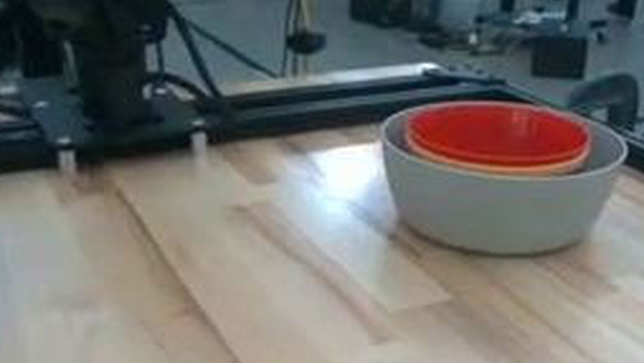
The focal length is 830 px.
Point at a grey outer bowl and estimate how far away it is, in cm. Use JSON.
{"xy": [488, 214], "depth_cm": 49.9}
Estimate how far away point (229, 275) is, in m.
0.49
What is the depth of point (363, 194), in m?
0.61
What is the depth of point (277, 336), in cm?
43.3
